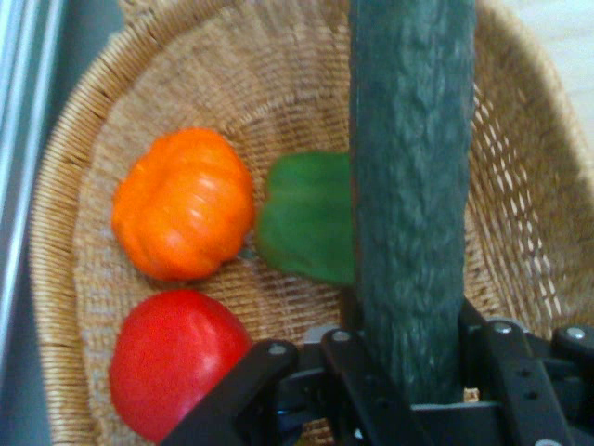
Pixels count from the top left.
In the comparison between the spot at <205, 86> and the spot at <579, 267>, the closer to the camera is the spot at <579, 267>.
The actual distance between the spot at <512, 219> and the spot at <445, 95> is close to fifteen centimetres.
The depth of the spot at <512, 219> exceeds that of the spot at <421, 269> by thirteen centimetres.
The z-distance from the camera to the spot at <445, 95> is thirteen centimetres.
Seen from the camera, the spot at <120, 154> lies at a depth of thirty-one centimetres.
